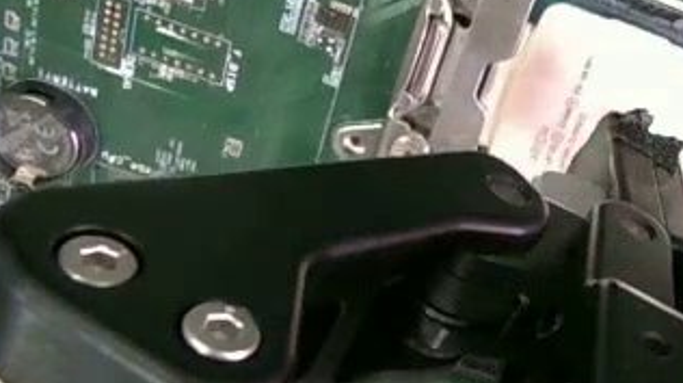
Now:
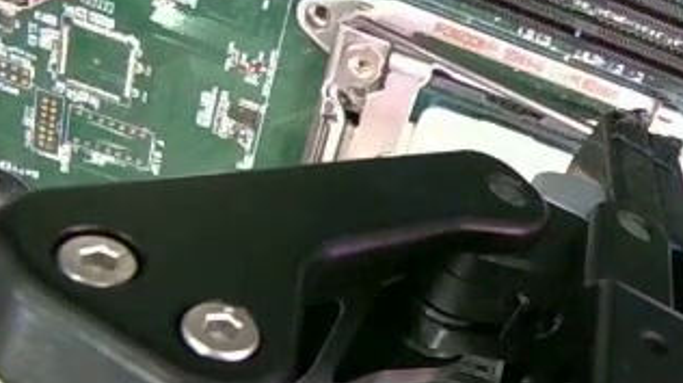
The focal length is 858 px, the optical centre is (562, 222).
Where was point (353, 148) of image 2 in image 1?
[459, 55]
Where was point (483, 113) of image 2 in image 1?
[611, 13]
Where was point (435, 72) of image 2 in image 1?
out of view
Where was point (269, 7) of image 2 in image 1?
out of view
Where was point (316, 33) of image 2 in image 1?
out of view
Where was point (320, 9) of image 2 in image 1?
out of view
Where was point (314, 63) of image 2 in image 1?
out of view
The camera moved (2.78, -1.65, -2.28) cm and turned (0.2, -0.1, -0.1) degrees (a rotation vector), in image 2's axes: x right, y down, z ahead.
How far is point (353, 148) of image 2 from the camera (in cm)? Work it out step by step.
Same point in image 1: (459, 55)
Lens distortion: small
Without the rotation = (459, 55) rotated by (-0.2, 0.1, 0.1) degrees = (461, 58)
Disparity in x = 461 - 353 = 108 px
Pixels from centre = 461 - 562 = -101 px
Depth = (focal length × move right - pixels from centre × move ahead) / disparity = (858 × 2.78 - (-101) × (-2.28)) / 108 = (2385.24 - 230.28) / 108 = 2154.96 / 108 = 20.0 cm
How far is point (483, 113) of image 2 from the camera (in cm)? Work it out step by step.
Same point in image 1: (611, 13)
Lens distortion: small
Without the rotation = (611, 13) rotated by (-0.2, 0.1, 0.1) degrees = (613, 16)
Disparity in x = 613 - 483 = 130 px
Pixels from centre = 613 - 562 = 51 px
Depth = (focal length × move right - pixels from centre × move ahead) / disparity = (858 × 2.78 - 51 × (-2.28)) / 130 = (2385.24 - (-116.28)) / 130 = 2501.52 / 130 = 19.2 cm
